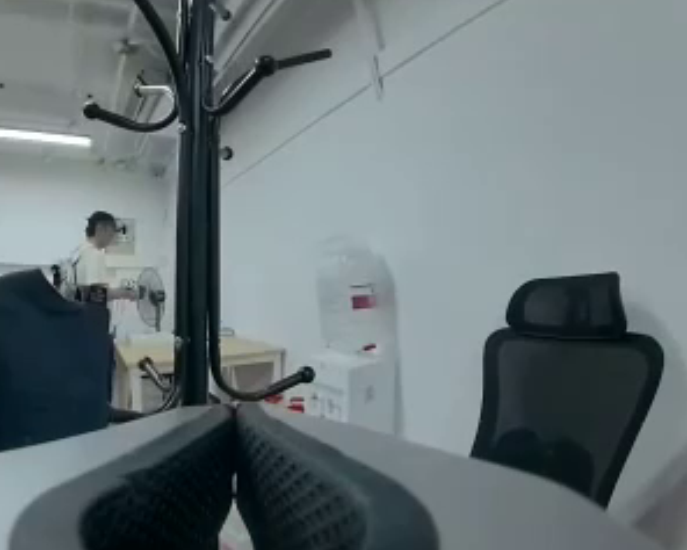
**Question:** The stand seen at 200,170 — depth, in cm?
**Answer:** Approximately 37.5 cm.

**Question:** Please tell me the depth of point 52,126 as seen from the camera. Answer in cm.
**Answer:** Around 335.8 cm.

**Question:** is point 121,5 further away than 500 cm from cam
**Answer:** No

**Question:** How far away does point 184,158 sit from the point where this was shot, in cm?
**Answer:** It's about 36.9 cm away.

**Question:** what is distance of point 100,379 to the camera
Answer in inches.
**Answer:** I'd say 8.0 in.

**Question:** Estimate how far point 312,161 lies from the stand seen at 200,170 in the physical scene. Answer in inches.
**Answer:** 74.6 in

